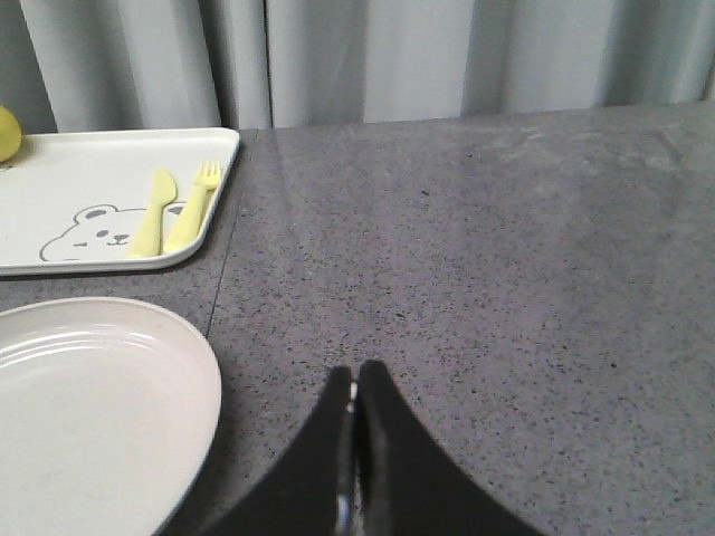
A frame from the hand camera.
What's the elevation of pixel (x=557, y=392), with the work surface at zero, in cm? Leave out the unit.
0.0
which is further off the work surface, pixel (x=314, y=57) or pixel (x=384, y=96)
pixel (x=314, y=57)
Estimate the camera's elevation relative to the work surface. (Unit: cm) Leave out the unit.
23.3
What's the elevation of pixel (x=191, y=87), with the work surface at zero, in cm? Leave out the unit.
5.1
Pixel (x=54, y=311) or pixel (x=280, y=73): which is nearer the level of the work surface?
pixel (x=54, y=311)
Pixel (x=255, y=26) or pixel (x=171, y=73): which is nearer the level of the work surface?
pixel (x=171, y=73)
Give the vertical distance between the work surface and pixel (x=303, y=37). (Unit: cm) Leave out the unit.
10.0
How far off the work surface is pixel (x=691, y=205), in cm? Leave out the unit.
0.0
